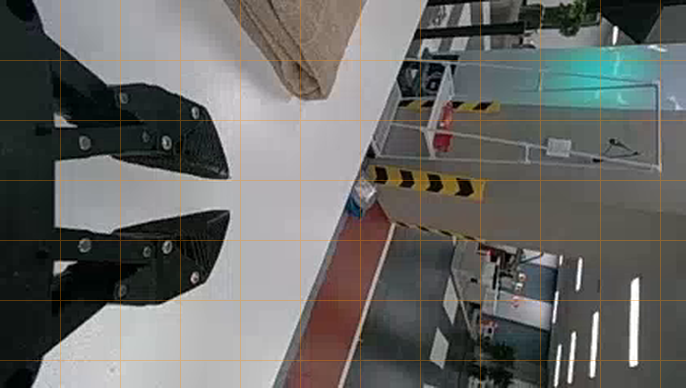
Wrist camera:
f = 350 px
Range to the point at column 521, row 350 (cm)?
1262
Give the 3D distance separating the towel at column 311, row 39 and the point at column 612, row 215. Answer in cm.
215
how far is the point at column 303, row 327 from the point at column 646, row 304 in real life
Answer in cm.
520
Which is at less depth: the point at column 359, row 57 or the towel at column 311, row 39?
towel at column 311, row 39
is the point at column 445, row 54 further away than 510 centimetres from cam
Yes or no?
no
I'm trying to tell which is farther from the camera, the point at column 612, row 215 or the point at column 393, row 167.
point at column 393, row 167
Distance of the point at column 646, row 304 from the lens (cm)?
482
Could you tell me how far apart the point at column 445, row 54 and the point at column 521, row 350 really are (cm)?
1314
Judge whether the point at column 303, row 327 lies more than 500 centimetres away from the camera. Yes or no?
no
